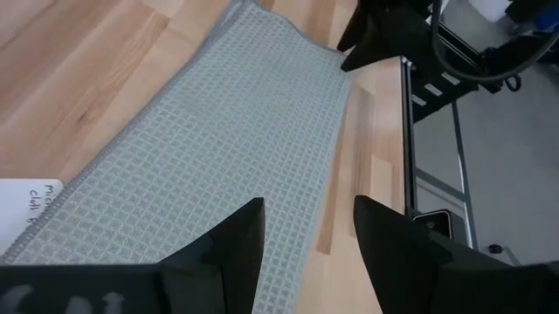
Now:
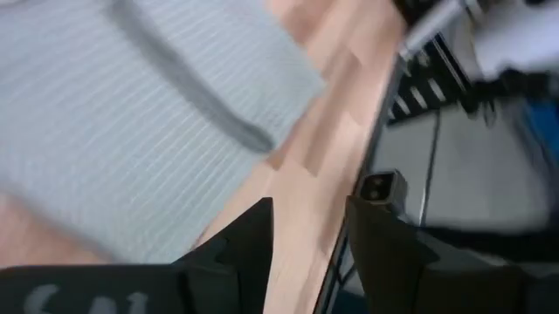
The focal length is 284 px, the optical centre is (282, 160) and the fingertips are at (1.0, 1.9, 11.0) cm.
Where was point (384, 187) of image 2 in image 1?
[441, 230]
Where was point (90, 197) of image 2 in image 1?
out of view
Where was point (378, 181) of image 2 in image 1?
[432, 225]
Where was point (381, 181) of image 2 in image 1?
[435, 225]
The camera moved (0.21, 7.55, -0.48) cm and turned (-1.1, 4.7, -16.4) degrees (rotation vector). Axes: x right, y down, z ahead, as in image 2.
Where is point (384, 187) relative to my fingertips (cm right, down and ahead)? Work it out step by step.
Match in image 1: (441, 230)
Lens distortion: small
Corrected for the turn = (441, 230) rotated by (1.1, -4.7, 16.4) degrees = (387, 259)
Parallax in y = 259 - 187 = 72 px
Pixels from centre = 259 - 160 = 99 px
Depth = (focal length × move down - pixels from centre × move ahead) / parallax = (284 × 7.55 - 99 × (-0.48)) / 72 = (2144.2 - (-47.52)) / 72 = 2191.72 / 72 = 30.4 cm
Right of the camera ≈ 11.1 cm
Down from the camera ≈ 2.9 cm
From the fingertips = (right, down, depth) - fingertips = (11.1, 2.9, 30.4) - (1.0, 1.9, 11.0) = (10.1, 1.0, 19.4) cm
Is that point where the fingertips would close? no
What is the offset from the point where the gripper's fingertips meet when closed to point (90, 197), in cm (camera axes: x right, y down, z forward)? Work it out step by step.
Match in image 1: out of view, so can't triangulate
Depth by eye ≈ 17.3 cm
Right of the camera = (x - centre x) × depth / focal length = (90 - 282) × 17.3 / 284 = -11.7 cm
Down from the camera = (y - centre y) × depth / focal length = (197 - 160) × 17.3 / 284 = 2.3 cm
From the fingertips = (right, down, depth) - fingertips = (-11.7, 2.3, 17.3) - (1.0, 1.9, 11.0) = (-12.7, 0.4, 6.3) cm
Is that point where the fingertips would close? no
